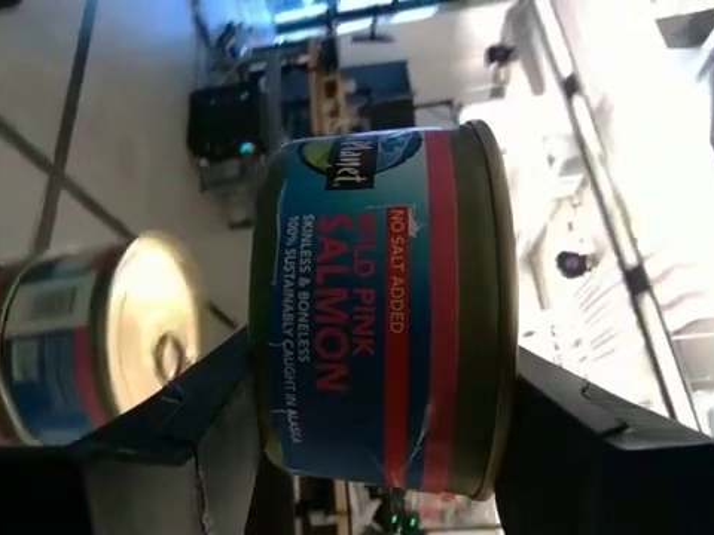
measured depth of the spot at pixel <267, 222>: 87 mm
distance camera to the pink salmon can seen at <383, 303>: 81 mm
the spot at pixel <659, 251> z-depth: 2576 mm
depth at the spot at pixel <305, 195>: 87 mm
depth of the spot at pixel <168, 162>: 2725 mm
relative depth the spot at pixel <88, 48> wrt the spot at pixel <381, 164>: 1940 mm
